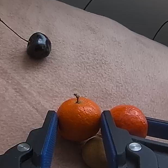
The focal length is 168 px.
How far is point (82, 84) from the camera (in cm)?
17.7
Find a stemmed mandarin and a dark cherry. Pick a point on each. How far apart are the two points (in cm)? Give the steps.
Stemmed mandarin: pixel (78, 119), depth ≈ 11.5 cm
Dark cherry: pixel (39, 48), depth ≈ 16.3 cm
Offset across the image ≈ 6.9 cm
Depth offset = 16.3 − 11.5 = 4.8 cm
Distance = √(offset across the image² + depth offset²) = √(6.9² + 4.8²) = 8.4 cm
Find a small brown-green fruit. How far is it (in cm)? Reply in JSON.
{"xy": [93, 153], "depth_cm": 11.5}
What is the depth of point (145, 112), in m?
0.187
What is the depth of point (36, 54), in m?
0.164
